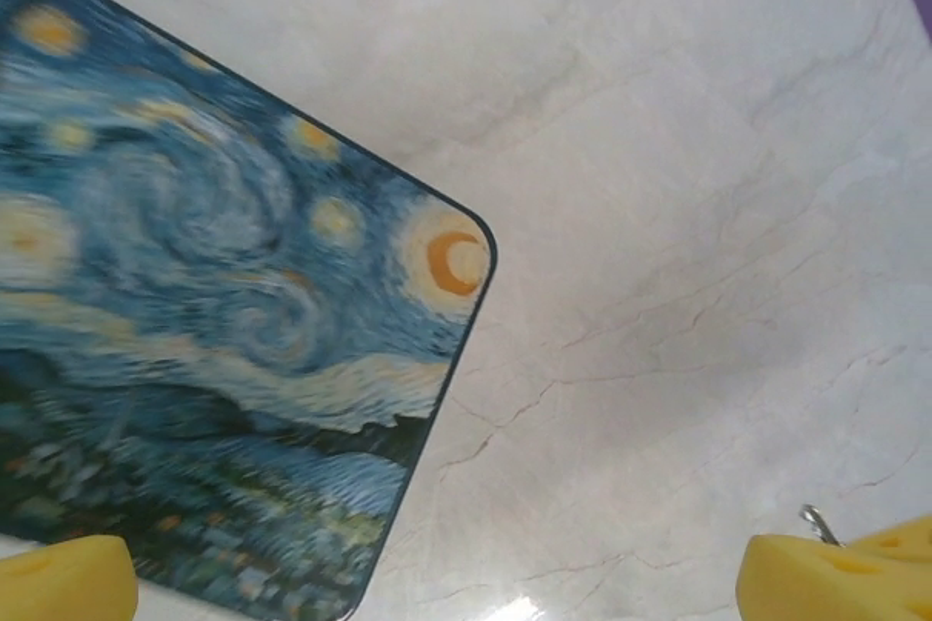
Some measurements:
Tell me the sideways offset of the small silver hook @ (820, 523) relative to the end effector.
208 millimetres to the right
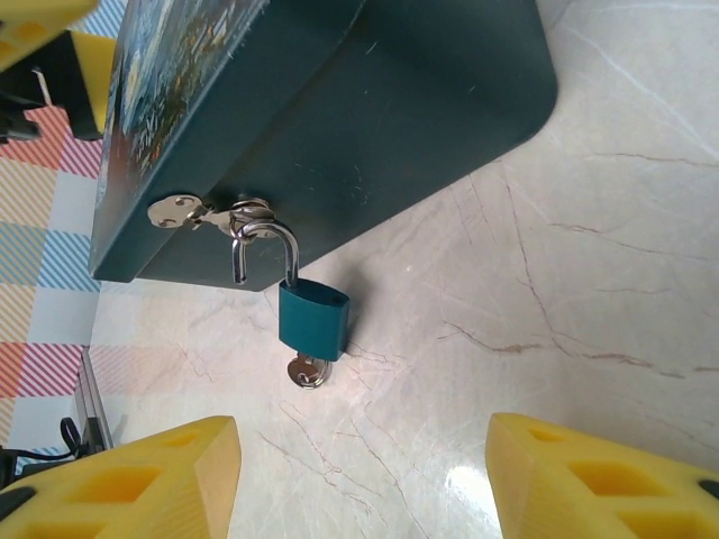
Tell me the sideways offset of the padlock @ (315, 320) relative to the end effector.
15 millimetres to the left
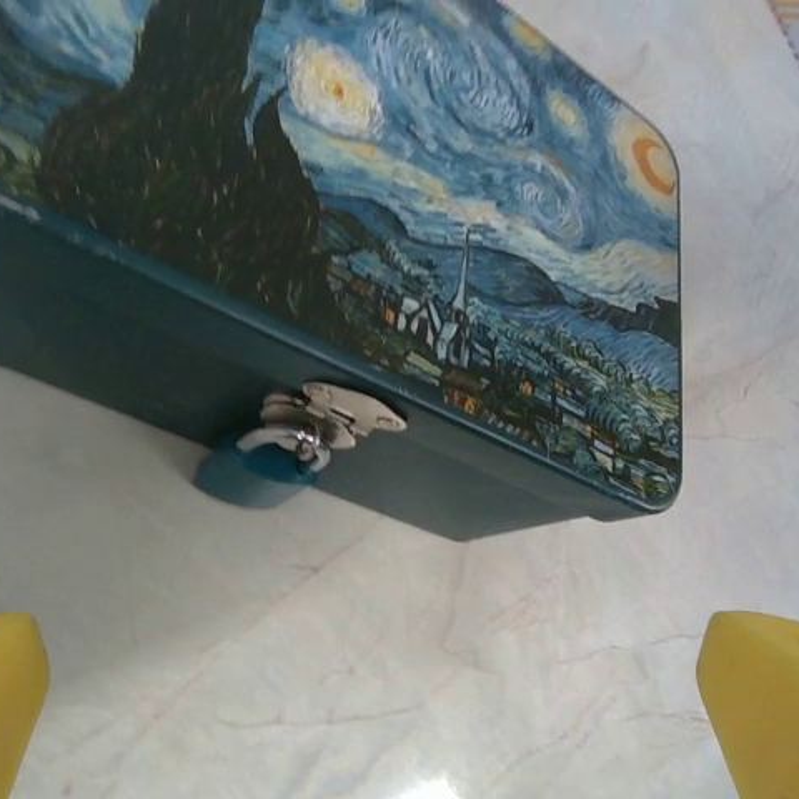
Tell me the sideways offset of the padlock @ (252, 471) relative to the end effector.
28 millimetres to the left
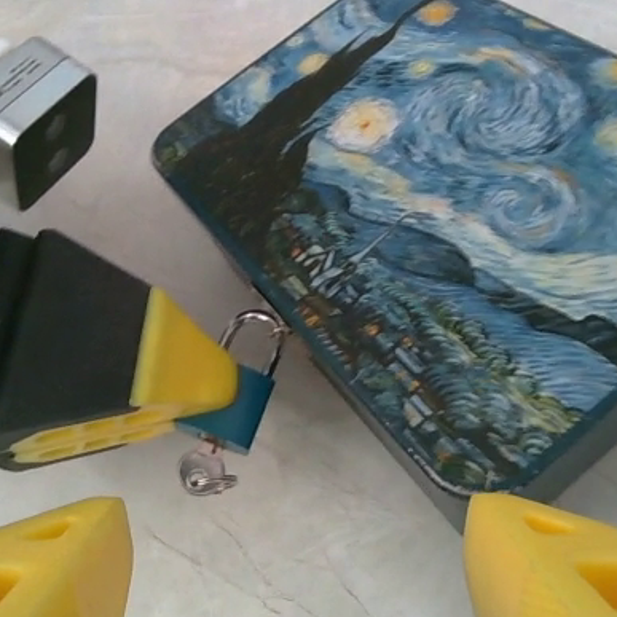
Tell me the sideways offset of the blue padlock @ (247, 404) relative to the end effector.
14 millimetres to the left
